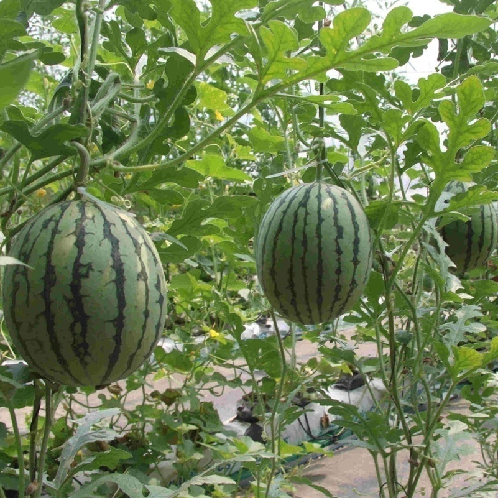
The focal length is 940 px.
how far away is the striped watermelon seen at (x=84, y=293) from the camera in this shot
approximately 35.8 in

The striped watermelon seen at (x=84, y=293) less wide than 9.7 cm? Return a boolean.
false

